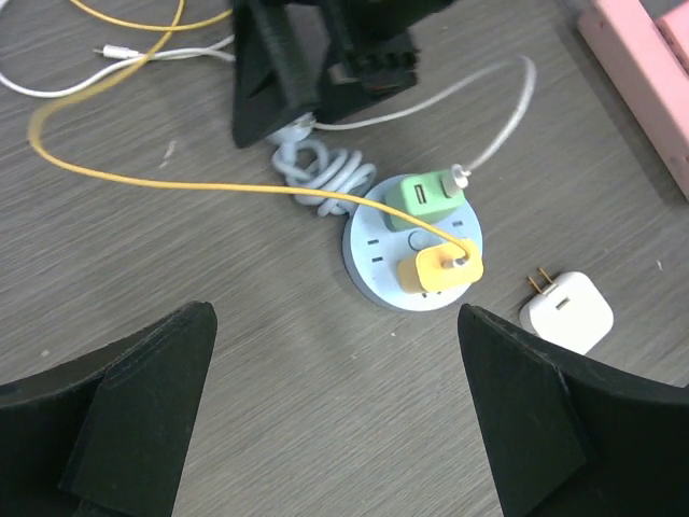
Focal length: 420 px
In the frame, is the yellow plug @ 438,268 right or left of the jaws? Right
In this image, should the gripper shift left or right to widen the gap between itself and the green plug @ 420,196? Left
